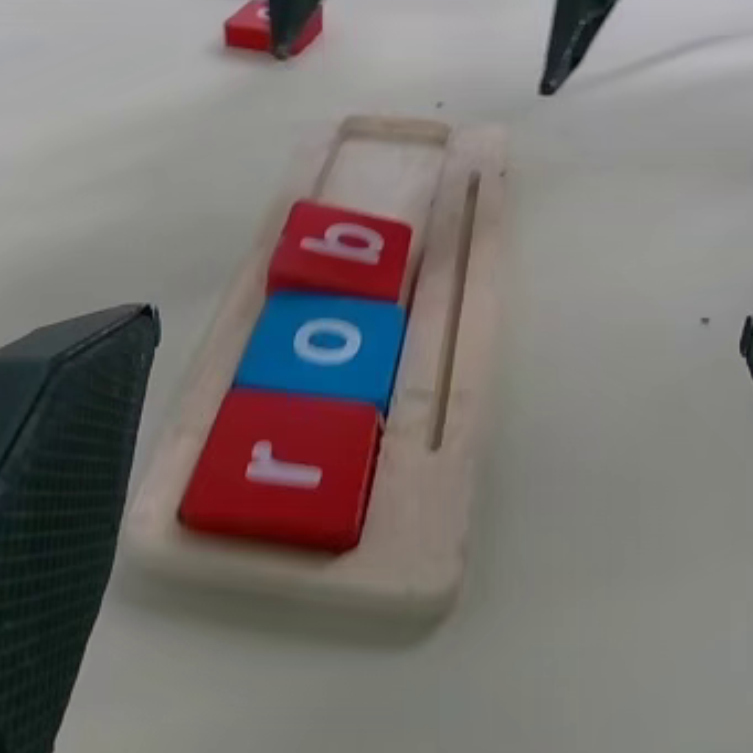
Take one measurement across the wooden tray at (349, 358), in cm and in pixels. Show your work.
True span ≈ 6.4 cm
Endpoints: (206, 339), (488, 377)
Apparent span = sqrt((488 - 206)^2 + (377 - 339)^2) = 285 px
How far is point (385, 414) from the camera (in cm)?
18.2
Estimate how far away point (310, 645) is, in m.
0.145
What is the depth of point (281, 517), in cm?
15.5
